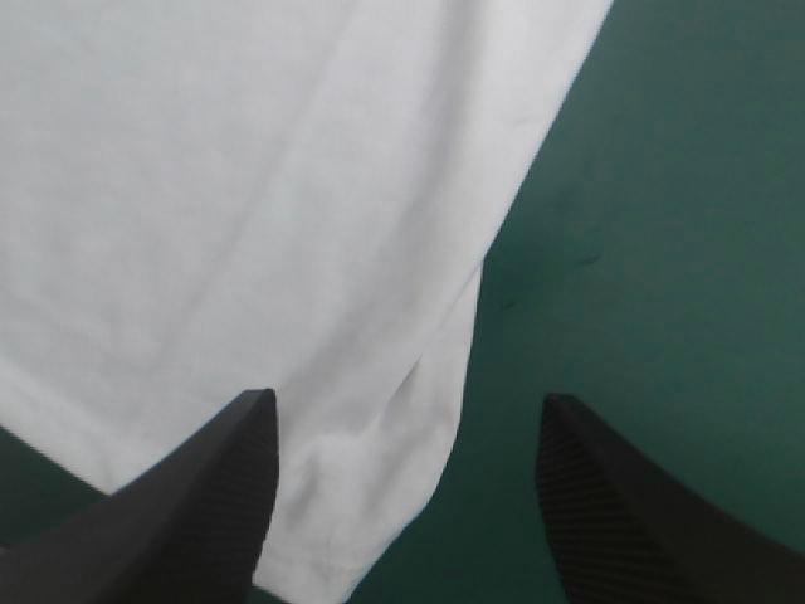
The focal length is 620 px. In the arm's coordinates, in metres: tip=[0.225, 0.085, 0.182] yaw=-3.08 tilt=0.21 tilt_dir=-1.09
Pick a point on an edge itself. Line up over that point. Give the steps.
Edge itself: at (405, 402)
Going straight down, the gripper lands at: (429, 316)
Error right in the image ≈ -0.008 m
Error up in the image ≈ -0.034 m
Image right, in the arm's axes = (cos(yaw), sin(yaw)) = (cos(-3.08), sin(-3.08)) = (-0.998, -0.062)
Image up, in the arm's axes = (-sin(yaw), cos(yaw)) = (0.062, -0.998)
Move = error right × image right + error up × image up = -0.008 × (-0.998, -0.062) + (-0.034) × (0.062, -0.998) = (0.006, 0.034) m
Goal = tip + move = (0.225, 0.085) + (0.006, 0.034) = (0.231, 0.119) m
Distance to move = √(0.006² + 0.034²) = 0.035 m
Lined up already (within 0.02 m)? 0.035 ≥ 0.02, so no
